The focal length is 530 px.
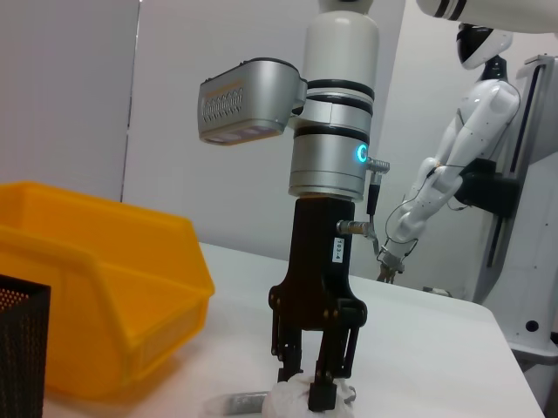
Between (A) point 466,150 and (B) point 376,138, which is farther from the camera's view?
(A) point 466,150

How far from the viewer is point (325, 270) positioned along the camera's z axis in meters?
0.359

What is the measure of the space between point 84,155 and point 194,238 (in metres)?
0.360

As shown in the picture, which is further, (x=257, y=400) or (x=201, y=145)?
(x=201, y=145)

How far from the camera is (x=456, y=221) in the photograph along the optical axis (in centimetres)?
264.1

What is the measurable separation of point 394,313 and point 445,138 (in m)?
1.646

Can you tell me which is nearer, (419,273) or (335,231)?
(335,231)

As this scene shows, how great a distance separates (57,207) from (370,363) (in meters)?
0.345

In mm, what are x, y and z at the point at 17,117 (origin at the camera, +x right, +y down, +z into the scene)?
(-295, -109, 618)

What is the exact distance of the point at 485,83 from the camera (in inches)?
76.76

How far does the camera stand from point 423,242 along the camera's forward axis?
269.4 centimetres

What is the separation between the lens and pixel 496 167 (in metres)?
2.031

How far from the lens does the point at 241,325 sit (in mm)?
575

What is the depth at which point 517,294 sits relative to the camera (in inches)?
77.11

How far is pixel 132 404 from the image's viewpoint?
16.00 inches

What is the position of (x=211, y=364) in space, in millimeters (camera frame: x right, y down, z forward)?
(-56, 139, 484)

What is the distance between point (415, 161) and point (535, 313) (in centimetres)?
93.5
